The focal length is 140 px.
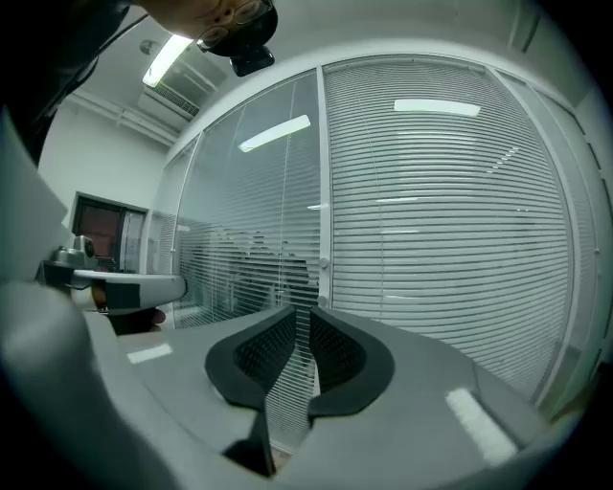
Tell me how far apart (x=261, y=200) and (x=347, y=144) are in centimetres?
39.1

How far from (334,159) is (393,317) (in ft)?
1.749

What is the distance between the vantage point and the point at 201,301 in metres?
0.660

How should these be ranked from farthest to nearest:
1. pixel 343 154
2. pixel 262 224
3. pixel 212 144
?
1. pixel 212 144
2. pixel 262 224
3. pixel 343 154

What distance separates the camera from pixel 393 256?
14.25 inches

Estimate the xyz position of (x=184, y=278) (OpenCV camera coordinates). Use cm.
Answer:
(-78.7, 22.8, 74.8)

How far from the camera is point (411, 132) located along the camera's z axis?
36.0 cm

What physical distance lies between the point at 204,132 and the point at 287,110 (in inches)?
35.92

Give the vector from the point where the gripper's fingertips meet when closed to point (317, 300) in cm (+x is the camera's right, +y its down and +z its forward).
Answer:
(3.7, 12.3, 30.8)

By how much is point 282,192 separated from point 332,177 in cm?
19.8

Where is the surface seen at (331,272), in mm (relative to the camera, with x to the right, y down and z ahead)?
(71, 87, 414)

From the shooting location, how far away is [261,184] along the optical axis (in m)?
0.577

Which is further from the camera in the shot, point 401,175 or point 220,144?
point 220,144

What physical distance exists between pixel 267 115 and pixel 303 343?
109.0cm

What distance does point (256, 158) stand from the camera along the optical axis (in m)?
0.612

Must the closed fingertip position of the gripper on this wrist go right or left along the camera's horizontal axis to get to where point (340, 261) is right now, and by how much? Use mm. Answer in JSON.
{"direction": "right", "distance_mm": 105}

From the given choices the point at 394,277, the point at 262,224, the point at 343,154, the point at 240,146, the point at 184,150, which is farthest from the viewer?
the point at 184,150

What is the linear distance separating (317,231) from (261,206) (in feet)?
0.880

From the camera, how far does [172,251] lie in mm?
769

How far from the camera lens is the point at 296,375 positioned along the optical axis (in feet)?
1.355

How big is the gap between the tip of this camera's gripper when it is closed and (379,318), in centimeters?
36.1

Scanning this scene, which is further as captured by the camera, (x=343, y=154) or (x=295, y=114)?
(x=295, y=114)

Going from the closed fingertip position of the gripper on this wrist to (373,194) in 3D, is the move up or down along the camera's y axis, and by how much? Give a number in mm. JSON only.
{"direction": "up", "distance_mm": 197}

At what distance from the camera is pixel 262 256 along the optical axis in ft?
1.738

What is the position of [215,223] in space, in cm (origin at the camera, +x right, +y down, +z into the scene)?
(-47.5, -9.8, 66.7)

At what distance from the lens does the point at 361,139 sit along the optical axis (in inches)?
17.04
